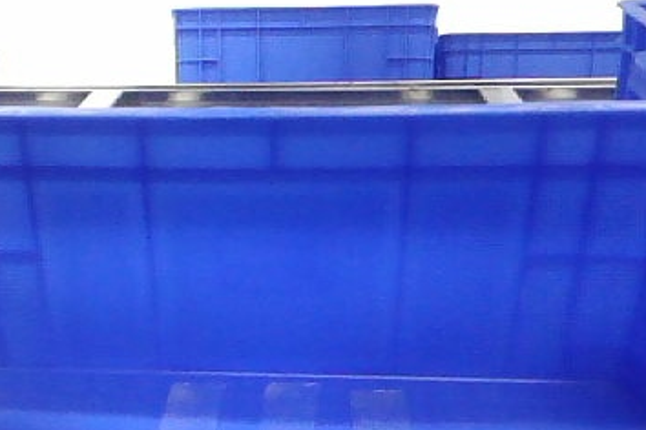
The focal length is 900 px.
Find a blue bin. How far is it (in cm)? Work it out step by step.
Pixel: (236, 44)
Opposite edges: (178, 46), (435, 42)
Apparent span = sqrt((435 - 178)^2 + (46 - 42)^2) = 257 px
Physical span: about 41.8 cm
Distance = focal length * physical span / apparent span = 900 * 41.8 / 257 = 146.4 cm
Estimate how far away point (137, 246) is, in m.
0.500
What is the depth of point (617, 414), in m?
0.486
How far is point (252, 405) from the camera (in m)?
0.505
